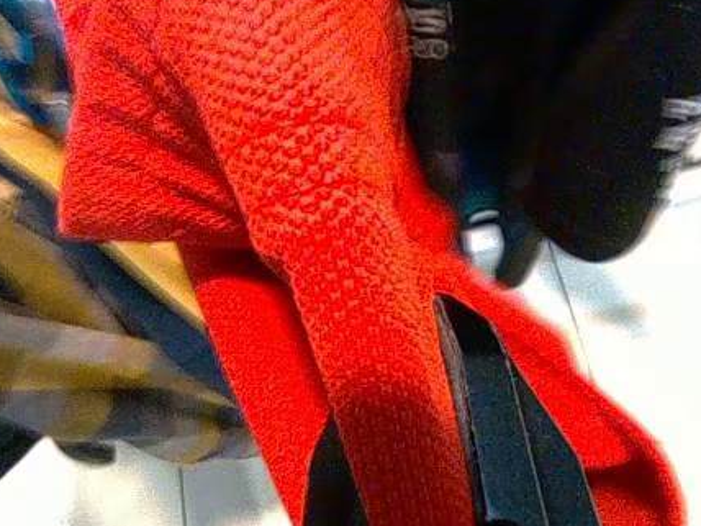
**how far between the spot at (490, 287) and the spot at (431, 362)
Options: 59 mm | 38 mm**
59 mm

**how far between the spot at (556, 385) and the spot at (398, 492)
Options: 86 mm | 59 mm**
59 mm

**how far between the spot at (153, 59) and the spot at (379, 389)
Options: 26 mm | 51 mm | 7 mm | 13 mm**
51 mm

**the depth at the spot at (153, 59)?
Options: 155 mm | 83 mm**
83 mm

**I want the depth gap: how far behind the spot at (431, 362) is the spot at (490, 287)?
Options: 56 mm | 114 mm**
56 mm

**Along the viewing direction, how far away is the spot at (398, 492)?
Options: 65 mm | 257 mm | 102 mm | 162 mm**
65 mm

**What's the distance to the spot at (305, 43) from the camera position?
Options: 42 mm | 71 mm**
71 mm

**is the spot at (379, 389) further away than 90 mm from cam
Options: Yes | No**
No

